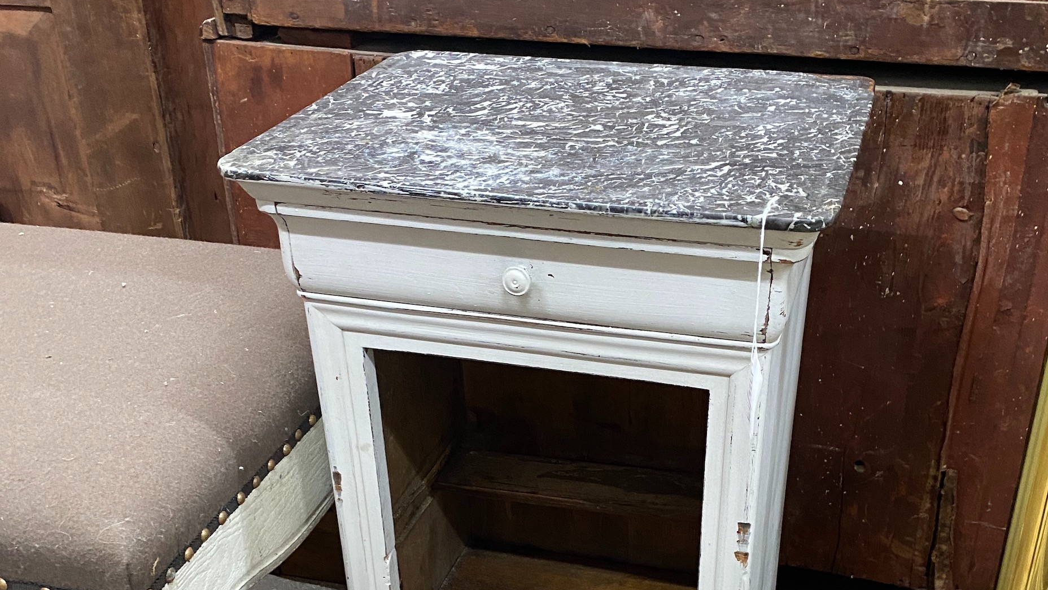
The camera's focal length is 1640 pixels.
the black marble top longest visible dimension (metres): 0.5
the wooden drawer front end-to-end length (metres): 0.4
